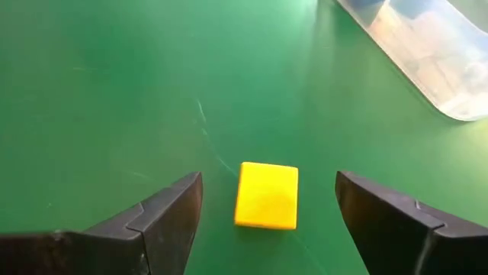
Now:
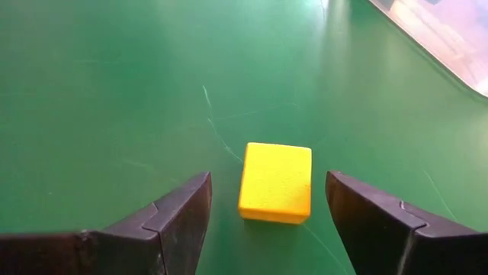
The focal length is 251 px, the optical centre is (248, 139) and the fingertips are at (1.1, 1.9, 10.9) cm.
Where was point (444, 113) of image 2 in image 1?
[413, 129]
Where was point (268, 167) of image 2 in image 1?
[260, 185]
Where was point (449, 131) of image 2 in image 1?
[416, 145]
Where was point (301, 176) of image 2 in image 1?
[289, 193]
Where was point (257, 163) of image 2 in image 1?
[250, 182]
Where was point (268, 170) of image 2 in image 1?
[260, 188]
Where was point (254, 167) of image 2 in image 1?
[248, 185]
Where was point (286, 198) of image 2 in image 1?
[276, 212]
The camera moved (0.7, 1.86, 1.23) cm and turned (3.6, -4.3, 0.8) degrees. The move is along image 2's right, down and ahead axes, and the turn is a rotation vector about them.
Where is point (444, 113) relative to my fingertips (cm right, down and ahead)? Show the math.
In image 1: (413, 129)
Lens distortion: small
Without the rotation = (413, 129) rotated by (-3.6, 4.3, -0.8) degrees = (441, 142)
Disparity in y = 142 - 113 = 29 px
Pixels from centre = 142 - 139 = 3 px
Depth = (focal length × move down - pixels from centre × move ahead) / disparity = (251 × 1.86 - 3 × 1.23) / 29 = (466.86 - 3.69) / 29 = 463.17 / 29 = 16.0 cm
Right of the camera = (x - centre x) × depth / focal length = (444 - 248) × 16.0 / 251 = 12.5 cm
Down from the camera = (y - centre y) × depth / focal length = (113 - 139) × 16.0 / 251 = -1.7 cm
Offset = (right, down, depth) - fingertips = (12.5, -1.7, 16.0) - (1.1, 1.9, 10.9) = (11.4, -3.6, 5.1) cm
If I closed now, would that point be between the fingertips? no
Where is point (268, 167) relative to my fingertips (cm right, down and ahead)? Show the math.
In image 1: (260, 185)
Lens distortion: small
Without the rotation = (260, 185) rotated by (-3.6, 4.3, -0.8) degrees = (280, 202)
Disparity in y = 202 - 167 = 35 px
Pixels from centre = 202 - 139 = 63 px
Depth = (focal length × move down - pixels from centre × move ahead) / disparity = (251 × 1.86 - 63 × 1.23) / 35 = (466.86 - 77.49) / 35 = 389.37 / 35 = 11.1 cm
Right of the camera = (x - centre x) × depth / focal length = (268 - 248) × 11.1 / 251 = 0.9 cm
Down from the camera = (y - centre y) × depth / focal length = (167 - 139) × 11.1 / 251 = 1.2 cm
Offset = (right, down, depth) - fingertips = (0.9, 1.2, 11.1) - (1.1, 1.9, 10.9) = (-0.2, -0.7, 0.2) cm
If I closed now, would that point be between the fingertips? yes
